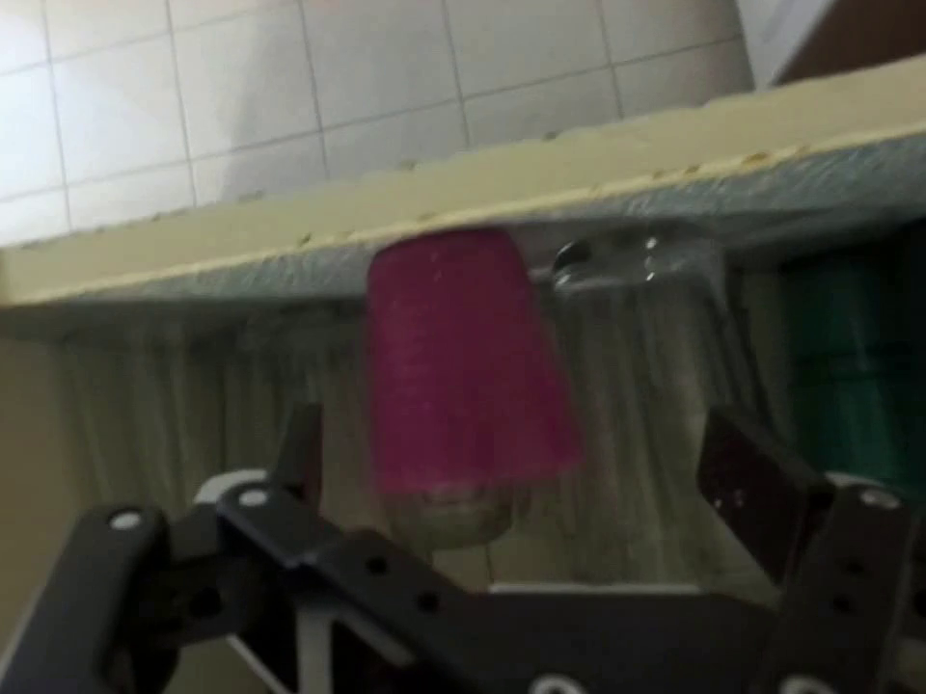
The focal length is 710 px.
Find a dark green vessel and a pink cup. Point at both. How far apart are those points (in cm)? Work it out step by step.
Dark green vessel: at (843, 365), depth ≈ 41.3 cm
Pink cup: at (466, 357), depth ≈ 23.0 cm
Gap across the image ≈ 24.3 cm
Depth gap = 41.3 − 23.0 = 18.3 cm
Straight-line distance = √(gap across the image² + depth gap²) = √(24.3² + 18.3²) = 30.4 cm
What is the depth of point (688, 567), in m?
0.447
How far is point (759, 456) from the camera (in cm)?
13.6
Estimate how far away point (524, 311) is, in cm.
24.8
